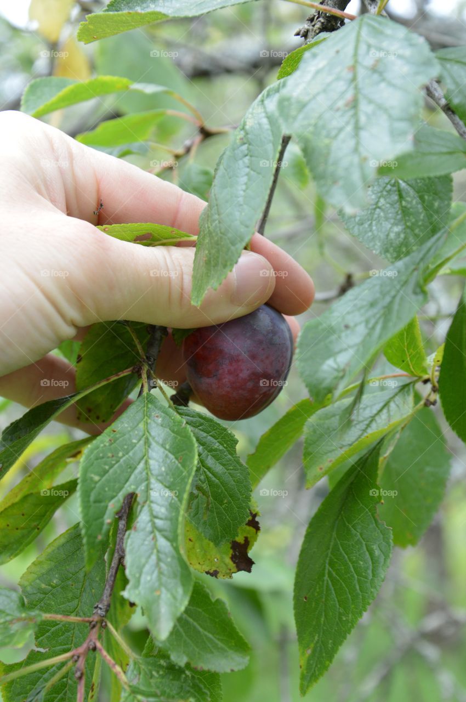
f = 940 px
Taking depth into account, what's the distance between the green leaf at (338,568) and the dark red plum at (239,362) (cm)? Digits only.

7.3

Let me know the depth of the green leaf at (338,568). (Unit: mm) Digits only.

293

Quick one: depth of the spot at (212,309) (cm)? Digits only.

30.8

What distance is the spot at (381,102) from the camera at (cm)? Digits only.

22.4

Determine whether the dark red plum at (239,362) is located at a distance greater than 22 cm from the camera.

Yes.

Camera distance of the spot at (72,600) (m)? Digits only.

0.291

